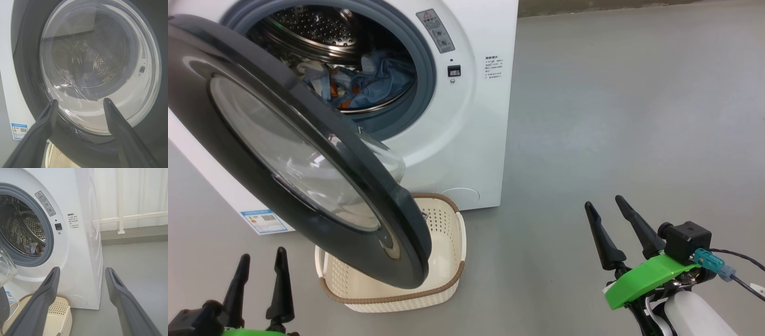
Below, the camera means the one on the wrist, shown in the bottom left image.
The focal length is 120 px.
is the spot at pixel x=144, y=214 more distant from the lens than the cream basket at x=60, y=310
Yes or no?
Yes.

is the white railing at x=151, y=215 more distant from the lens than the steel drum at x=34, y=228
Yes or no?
Yes.

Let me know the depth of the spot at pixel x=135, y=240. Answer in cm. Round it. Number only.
107

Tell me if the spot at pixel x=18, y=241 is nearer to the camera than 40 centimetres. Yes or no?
No.

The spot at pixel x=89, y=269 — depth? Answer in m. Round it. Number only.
0.43

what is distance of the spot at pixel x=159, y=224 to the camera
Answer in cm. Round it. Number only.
113

